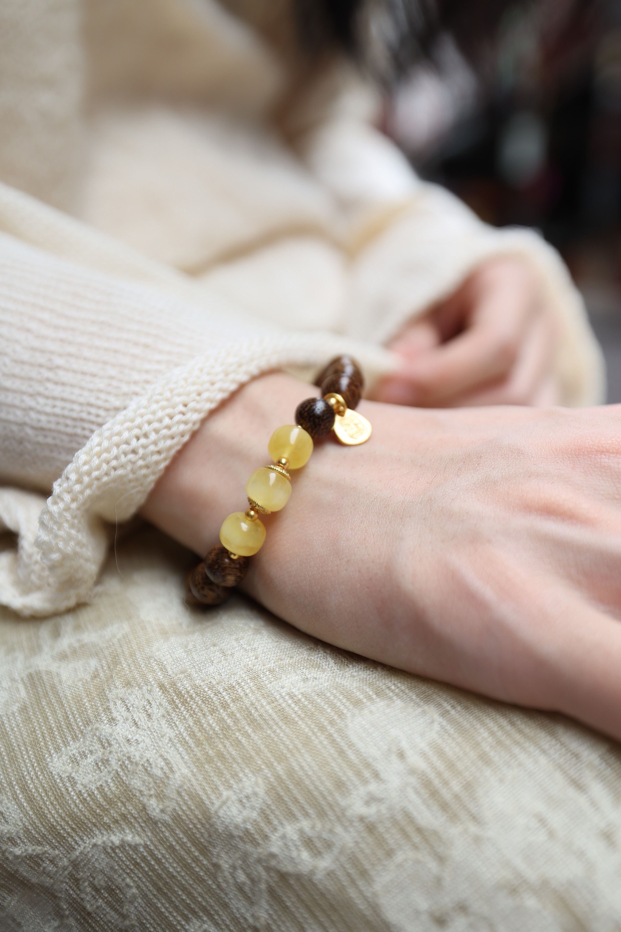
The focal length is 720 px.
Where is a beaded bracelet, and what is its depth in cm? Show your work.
Location: (277, 477)
Edge pixels: (194, 604), (357, 365)
Apparent size = sqrt((357 - 194)^2 + (604 - 365)^2) = 289 px
Physical size ≈ 6.2 cm
Distance from the camera = focal length * physical size / apparent size = 720 * 6.2 / 289 = 15.4 cm
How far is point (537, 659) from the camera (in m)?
0.124
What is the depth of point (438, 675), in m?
0.134
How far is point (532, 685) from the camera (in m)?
0.125
